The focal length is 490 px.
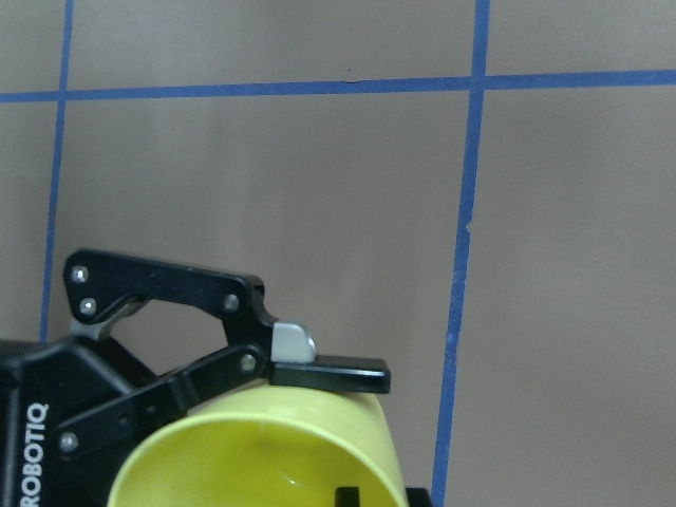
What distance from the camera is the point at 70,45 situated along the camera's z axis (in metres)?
0.480

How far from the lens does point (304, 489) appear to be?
197 millimetres

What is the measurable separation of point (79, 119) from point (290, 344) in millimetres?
425

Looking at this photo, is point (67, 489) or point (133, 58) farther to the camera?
point (133, 58)

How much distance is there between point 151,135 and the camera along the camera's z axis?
44.5 centimetres

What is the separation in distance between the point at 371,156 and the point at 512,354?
0.178 meters

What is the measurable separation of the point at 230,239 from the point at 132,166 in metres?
0.125

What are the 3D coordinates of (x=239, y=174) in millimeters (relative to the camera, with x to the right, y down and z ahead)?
(-84, -65, 414)

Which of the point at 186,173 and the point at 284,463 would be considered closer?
the point at 284,463

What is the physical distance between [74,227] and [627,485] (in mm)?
504

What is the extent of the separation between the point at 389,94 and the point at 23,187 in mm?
386

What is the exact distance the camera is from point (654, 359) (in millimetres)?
312

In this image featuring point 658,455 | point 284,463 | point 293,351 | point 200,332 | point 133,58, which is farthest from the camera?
point 133,58

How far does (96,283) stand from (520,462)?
30.2cm

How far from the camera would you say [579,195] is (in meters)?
0.328

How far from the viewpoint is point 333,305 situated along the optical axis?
0.385 m

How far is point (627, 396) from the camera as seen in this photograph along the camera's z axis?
1.038ft

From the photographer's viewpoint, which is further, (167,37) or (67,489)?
(167,37)

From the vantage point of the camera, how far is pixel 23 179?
49.8 cm

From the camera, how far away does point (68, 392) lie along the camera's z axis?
0.529 feet

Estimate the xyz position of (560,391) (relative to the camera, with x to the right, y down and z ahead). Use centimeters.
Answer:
(15.0, 9.5, 33.0)

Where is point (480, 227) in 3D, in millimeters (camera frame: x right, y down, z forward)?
(101, -17, 349)

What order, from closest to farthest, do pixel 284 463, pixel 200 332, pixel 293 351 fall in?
pixel 293 351
pixel 284 463
pixel 200 332
